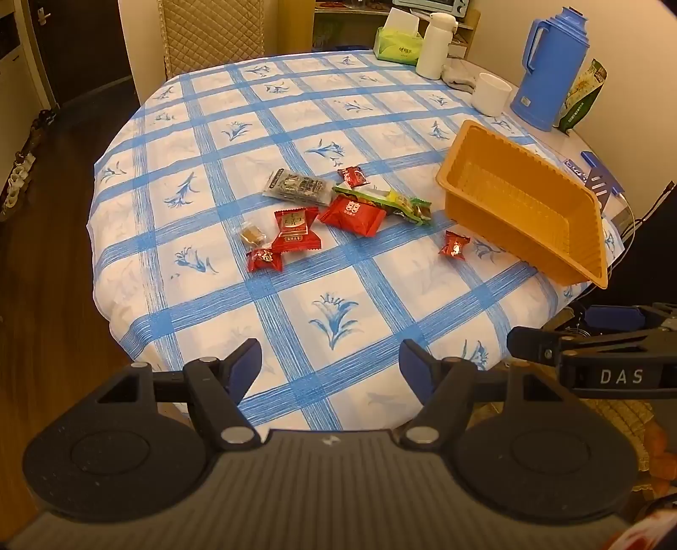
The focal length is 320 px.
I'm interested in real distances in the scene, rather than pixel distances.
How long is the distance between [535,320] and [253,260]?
35.1 cm

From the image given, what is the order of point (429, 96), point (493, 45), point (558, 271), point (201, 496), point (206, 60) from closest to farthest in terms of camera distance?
point (201, 496) < point (558, 271) < point (429, 96) < point (206, 60) < point (493, 45)

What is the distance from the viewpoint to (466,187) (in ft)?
1.447

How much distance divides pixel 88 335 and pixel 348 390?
1.194 m

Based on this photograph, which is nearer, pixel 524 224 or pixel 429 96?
pixel 524 224

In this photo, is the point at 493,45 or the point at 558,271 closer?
the point at 558,271

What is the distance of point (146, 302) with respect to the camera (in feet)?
0.978

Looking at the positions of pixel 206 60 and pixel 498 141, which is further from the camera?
pixel 206 60

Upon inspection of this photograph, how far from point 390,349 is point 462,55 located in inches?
66.52

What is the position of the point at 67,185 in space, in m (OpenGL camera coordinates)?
(-1.587, 0.497, -1.363)

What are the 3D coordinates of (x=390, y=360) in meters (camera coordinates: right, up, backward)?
(0.058, -0.090, -0.293)

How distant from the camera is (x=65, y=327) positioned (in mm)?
945

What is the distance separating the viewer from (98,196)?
1.231 ft

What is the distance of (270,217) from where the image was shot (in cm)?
37.3

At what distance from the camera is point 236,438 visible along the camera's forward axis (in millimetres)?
56

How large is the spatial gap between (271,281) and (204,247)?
9.2 cm

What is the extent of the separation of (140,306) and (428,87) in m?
0.728

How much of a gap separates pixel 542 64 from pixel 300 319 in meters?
0.795

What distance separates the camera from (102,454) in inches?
1.64

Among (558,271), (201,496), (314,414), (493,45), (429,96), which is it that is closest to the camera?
(201,496)

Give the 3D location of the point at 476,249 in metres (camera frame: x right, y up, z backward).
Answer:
(0.190, 0.023, -0.379)

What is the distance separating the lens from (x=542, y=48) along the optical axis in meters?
0.488

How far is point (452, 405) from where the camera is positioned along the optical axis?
66 mm
